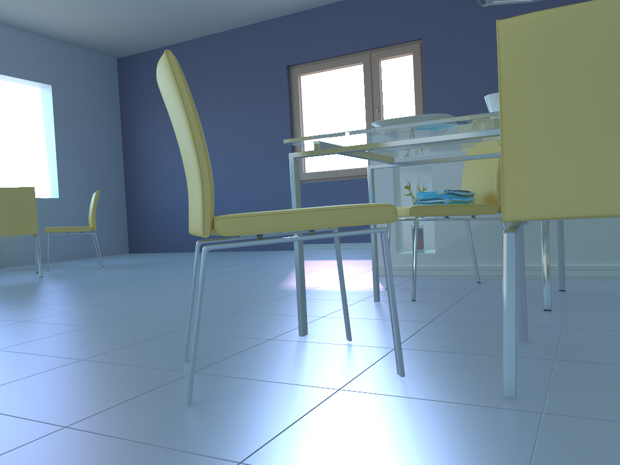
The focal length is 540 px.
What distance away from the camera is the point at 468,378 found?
114cm

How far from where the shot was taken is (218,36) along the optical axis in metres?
6.11

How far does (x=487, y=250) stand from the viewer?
8.95 ft

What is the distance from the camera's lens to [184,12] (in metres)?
5.47

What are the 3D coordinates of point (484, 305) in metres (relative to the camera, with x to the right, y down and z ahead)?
(0.64, 0.27, 1.98)

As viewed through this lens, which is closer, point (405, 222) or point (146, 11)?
point (405, 222)

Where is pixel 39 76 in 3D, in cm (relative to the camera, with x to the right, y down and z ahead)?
(-297, -171, 589)

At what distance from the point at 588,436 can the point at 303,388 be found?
537mm

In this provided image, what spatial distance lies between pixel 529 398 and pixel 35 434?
90 centimetres

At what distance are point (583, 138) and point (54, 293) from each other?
2903 mm

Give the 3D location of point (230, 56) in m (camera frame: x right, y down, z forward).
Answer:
(-0.89, -1.99, 6.05)

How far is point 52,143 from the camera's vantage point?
19.9 feet

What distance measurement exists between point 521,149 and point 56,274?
4.13 metres

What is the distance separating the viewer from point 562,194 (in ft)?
3.19

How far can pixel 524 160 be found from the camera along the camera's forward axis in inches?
39.6

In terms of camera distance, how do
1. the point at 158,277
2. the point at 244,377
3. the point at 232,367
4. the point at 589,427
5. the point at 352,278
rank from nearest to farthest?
1. the point at 589,427
2. the point at 244,377
3. the point at 232,367
4. the point at 352,278
5. the point at 158,277

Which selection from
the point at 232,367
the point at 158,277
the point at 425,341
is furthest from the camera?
the point at 158,277

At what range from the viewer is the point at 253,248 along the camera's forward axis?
6.03 meters

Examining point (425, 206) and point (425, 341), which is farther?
point (425, 206)

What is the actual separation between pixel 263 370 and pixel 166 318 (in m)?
0.90

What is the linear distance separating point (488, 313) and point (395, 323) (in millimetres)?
801

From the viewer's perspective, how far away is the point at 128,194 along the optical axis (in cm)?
689

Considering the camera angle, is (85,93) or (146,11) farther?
(85,93)
